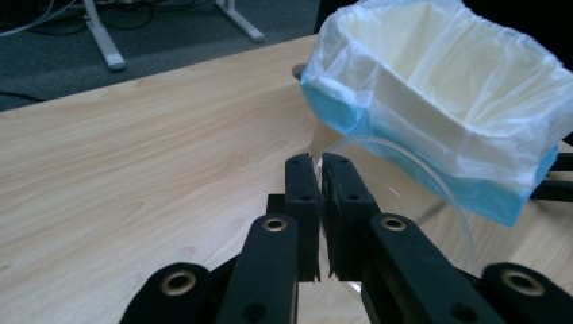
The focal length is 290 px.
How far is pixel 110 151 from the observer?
0.966 ft

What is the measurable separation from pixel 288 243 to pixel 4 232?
0.281m

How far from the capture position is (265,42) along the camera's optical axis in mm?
1696

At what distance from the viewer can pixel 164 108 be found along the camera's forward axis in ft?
1.127

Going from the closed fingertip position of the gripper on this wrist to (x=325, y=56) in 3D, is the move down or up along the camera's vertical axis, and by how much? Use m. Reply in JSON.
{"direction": "up", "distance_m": 0.090}

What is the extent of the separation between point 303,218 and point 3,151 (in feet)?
1.100

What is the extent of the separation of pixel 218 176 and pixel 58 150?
0.157 m

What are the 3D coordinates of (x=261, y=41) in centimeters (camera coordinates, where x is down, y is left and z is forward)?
(-69.3, 14.4, 167.2)

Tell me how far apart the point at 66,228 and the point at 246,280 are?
25.7cm

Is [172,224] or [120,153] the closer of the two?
[172,224]

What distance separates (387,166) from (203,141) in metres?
0.193

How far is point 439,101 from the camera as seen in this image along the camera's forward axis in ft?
1.075

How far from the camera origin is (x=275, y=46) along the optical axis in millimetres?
465

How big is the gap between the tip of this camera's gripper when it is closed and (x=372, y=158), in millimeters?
151

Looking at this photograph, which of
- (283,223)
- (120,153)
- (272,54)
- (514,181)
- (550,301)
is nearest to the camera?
(550,301)

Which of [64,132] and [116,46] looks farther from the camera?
[116,46]

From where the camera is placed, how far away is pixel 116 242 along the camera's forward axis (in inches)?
9.47

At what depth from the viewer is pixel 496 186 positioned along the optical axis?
0.183 metres

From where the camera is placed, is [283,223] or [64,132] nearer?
[283,223]

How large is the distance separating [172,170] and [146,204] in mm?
42

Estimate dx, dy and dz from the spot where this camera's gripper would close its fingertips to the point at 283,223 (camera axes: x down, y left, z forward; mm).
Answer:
(8, 10, -40)

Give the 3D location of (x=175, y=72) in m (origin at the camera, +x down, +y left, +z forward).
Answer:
(-0.120, 0.148, 0.388)

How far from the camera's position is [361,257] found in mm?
82

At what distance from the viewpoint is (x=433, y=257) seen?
0.198 ft

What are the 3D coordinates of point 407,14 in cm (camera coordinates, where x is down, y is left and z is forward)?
(-14.5, -11.8, 28.5)

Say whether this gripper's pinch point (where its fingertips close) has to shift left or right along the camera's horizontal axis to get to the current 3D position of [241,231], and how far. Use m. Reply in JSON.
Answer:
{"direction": "left", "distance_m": 0.051}

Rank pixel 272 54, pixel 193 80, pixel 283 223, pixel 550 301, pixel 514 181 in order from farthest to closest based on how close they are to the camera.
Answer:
pixel 272 54 > pixel 193 80 > pixel 514 181 > pixel 283 223 > pixel 550 301
